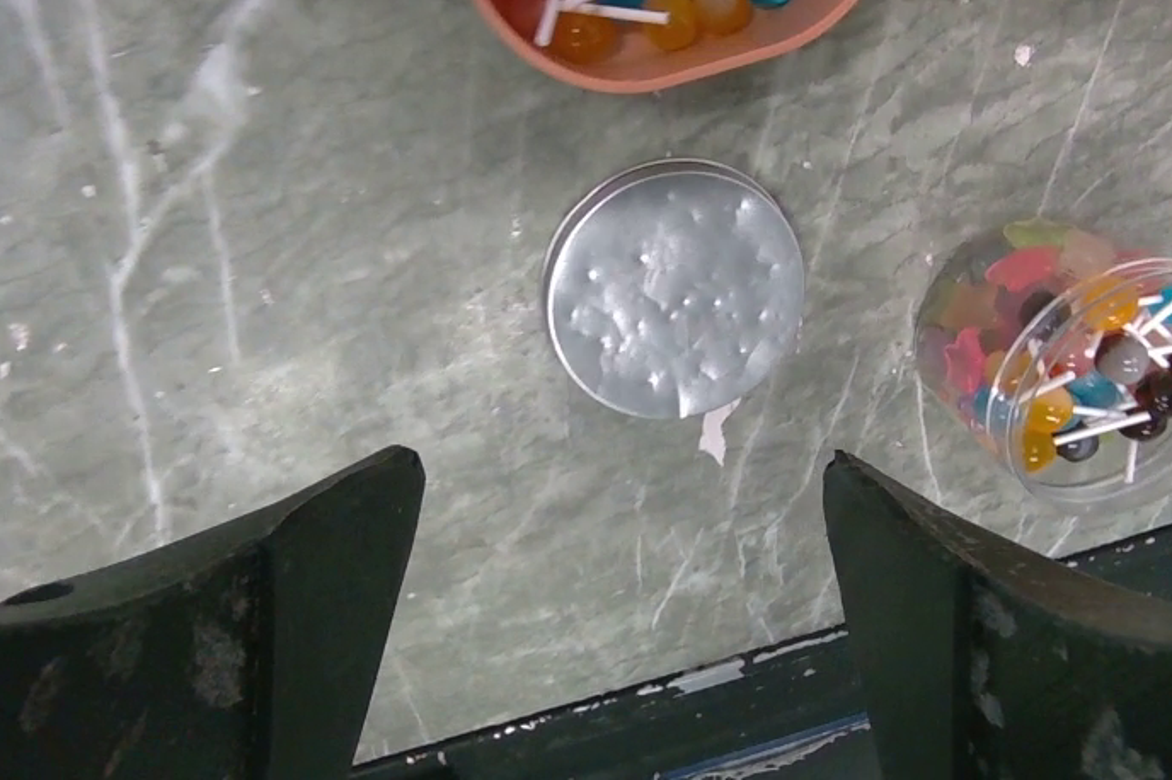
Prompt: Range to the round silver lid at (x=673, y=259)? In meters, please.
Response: The depth of the round silver lid at (x=673, y=259) is 0.223m.

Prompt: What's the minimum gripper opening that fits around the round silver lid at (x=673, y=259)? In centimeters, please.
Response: The real-world width of the round silver lid at (x=673, y=259) is close to 8.1cm.

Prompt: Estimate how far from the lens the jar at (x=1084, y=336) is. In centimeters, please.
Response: The depth of the jar at (x=1084, y=336) is 21.3cm.

